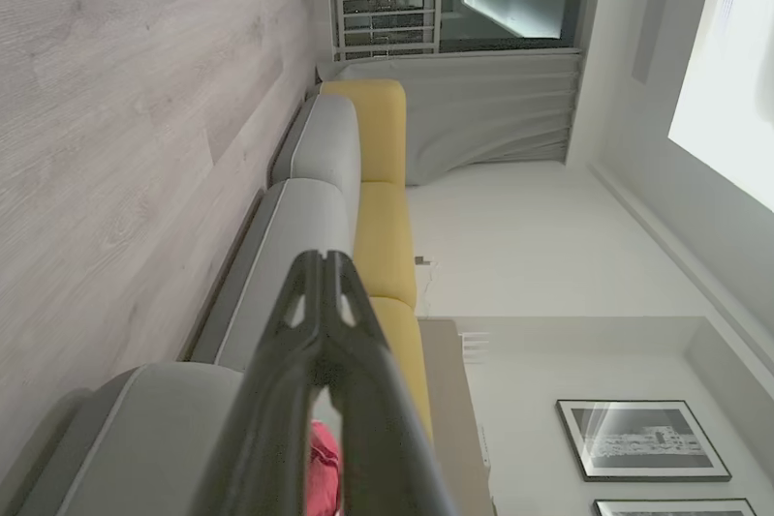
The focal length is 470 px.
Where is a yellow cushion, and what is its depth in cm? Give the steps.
Pixel: (379, 98)
Edges: (364, 80), (364, 180)
Size in the image = 180 − 80 = 100 px
True size ≈ 66.9 cm
Depth = focal length × true size / size in the image = 470 × 66.9 / 100 = 314.4 cm
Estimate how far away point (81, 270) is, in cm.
80.2
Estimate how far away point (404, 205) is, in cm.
307.6
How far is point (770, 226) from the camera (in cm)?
241.5
